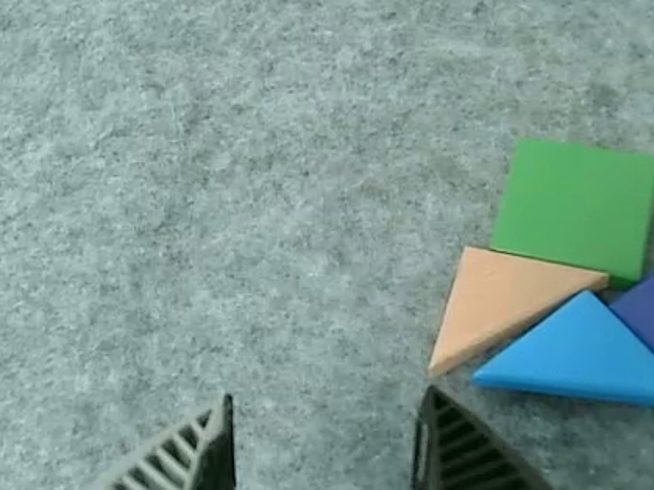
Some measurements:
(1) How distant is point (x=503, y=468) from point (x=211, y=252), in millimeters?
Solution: Best guess: 111 millimeters.
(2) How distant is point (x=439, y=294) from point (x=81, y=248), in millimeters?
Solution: Best guess: 103 millimeters.
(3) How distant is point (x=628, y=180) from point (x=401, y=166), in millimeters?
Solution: Best guess: 57 millimeters.
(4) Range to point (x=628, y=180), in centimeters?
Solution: 16.9 centimeters, roughly.
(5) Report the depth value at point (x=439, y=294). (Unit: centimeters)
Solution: Looks like 17.5 centimeters.
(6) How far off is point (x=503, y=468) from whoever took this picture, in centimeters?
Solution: The depth is 10.5 centimeters.
